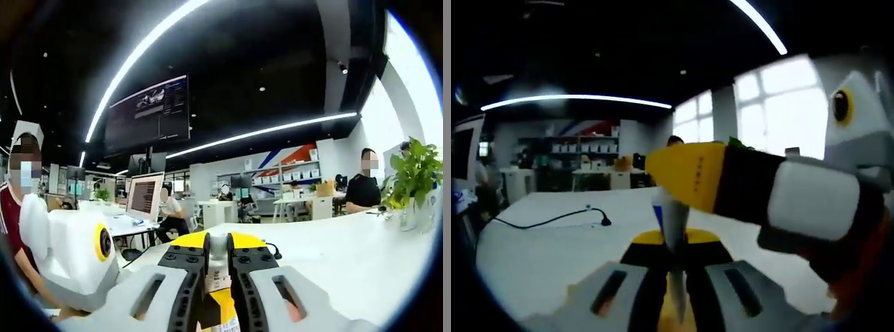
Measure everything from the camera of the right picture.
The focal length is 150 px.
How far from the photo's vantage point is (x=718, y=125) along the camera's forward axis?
2932 millimetres

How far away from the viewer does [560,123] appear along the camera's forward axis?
3.621m

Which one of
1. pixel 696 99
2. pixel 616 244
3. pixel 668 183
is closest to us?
pixel 668 183

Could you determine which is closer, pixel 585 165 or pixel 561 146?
pixel 585 165

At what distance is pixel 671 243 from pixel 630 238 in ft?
1.109

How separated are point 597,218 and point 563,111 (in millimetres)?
5186

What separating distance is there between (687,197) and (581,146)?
5119 millimetres

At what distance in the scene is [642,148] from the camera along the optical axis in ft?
17.327

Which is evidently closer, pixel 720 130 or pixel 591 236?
pixel 591 236

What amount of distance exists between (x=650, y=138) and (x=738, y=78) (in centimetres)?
397.6

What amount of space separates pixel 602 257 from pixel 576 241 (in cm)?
10.8

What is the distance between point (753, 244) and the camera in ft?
0.991

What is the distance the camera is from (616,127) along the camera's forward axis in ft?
15.493

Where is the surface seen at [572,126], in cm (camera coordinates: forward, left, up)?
(390.6, 358.1, 131.8)

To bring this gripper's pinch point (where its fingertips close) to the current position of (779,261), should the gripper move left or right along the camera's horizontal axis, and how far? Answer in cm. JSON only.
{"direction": "right", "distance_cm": 23.4}

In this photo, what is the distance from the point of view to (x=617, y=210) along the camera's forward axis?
58.1 cm

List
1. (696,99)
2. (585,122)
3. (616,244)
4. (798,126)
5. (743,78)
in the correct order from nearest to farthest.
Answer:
(616,244)
(798,126)
(743,78)
(696,99)
(585,122)

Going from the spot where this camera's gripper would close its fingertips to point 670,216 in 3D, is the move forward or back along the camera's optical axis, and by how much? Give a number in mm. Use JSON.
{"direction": "back", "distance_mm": 43}

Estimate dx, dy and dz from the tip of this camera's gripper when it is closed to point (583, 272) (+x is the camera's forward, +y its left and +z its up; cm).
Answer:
(5.7, 18.3, -16.4)

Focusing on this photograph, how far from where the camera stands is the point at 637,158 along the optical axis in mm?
3757

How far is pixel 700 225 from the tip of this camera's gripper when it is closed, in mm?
380

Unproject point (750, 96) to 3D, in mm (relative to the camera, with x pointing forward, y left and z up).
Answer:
(2254, -1388, 1282)

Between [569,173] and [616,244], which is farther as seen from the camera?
[569,173]

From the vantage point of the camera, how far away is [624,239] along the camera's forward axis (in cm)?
34.7

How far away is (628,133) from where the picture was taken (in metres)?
5.005

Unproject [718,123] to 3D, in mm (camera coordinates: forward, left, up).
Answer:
(2932, -898, 883)

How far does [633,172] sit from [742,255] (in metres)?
2.762
